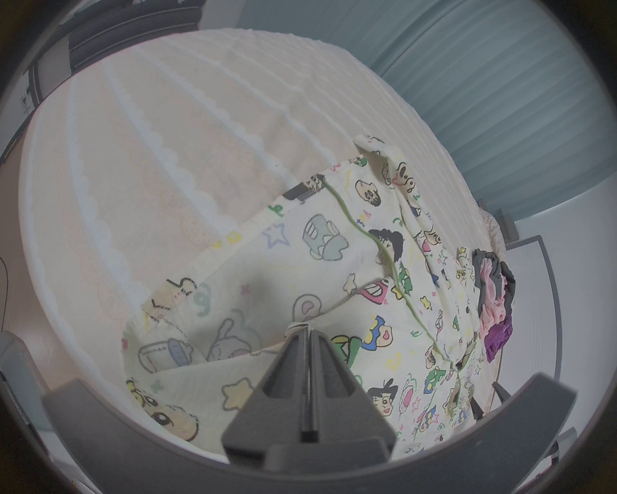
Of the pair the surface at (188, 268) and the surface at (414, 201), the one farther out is the surface at (414, 201).
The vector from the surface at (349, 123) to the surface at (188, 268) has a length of thirty-two centimetres.
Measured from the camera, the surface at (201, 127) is twelve centimetres away.
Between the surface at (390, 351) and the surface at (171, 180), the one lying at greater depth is the surface at (390, 351).
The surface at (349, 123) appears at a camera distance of twenty-five centimetres.
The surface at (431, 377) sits seventeen centimetres from the camera.
